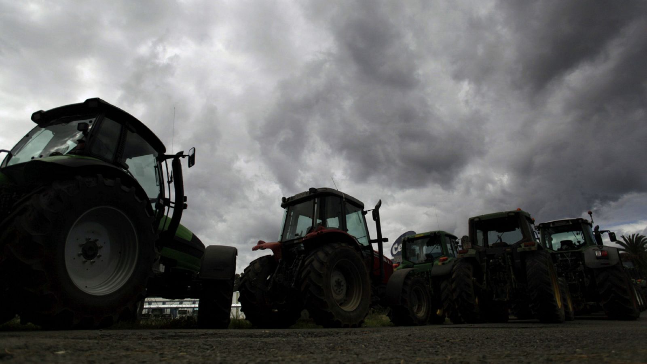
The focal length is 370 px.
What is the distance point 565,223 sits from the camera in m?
9.52

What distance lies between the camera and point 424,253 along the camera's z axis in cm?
1034

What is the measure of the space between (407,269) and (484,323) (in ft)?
5.71

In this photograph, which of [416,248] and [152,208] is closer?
[152,208]

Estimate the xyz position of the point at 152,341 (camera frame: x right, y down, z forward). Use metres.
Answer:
(-1.10, 1.03, 2.36)

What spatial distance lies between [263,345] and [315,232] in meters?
3.39

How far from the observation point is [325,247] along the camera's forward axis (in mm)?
5477

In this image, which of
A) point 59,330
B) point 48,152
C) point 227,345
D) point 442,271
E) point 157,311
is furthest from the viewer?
point 157,311

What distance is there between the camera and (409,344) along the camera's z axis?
2.40m

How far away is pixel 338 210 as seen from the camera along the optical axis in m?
6.68

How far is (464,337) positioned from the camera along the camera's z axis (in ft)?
9.77

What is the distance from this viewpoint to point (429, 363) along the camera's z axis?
1.58 metres

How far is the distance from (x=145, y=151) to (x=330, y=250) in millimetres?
2919

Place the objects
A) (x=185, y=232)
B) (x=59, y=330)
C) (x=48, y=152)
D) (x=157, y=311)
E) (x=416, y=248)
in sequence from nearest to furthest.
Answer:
(x=59, y=330) < (x=48, y=152) < (x=185, y=232) < (x=416, y=248) < (x=157, y=311)

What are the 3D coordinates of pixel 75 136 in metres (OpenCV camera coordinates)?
(-2.69, -0.50, 3.97)

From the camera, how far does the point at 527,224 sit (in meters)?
7.61

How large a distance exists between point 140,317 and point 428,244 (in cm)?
743

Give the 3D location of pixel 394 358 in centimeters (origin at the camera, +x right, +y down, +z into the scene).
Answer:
(34, 85, 176)

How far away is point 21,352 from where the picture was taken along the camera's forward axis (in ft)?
5.01

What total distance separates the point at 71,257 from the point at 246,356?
242 centimetres

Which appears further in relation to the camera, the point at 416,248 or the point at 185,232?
the point at 416,248

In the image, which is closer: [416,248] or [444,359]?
[444,359]

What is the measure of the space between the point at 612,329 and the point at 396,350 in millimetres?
3433
